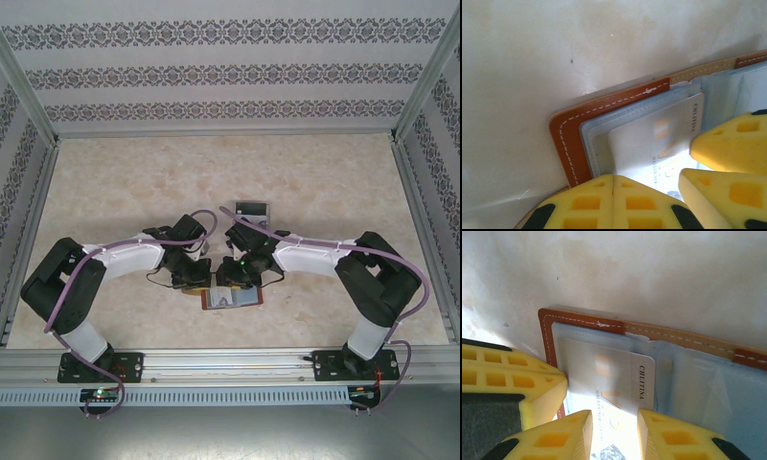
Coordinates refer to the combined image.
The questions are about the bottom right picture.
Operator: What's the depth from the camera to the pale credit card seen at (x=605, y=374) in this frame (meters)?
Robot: 0.097 meters
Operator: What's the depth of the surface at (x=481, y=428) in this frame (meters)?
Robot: 0.071 meters
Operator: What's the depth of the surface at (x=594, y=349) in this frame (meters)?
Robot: 0.095 meters
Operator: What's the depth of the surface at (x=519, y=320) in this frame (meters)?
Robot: 0.132 meters
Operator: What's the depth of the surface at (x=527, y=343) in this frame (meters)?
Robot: 0.138 meters
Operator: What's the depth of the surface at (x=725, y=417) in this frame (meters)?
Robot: 0.073 meters
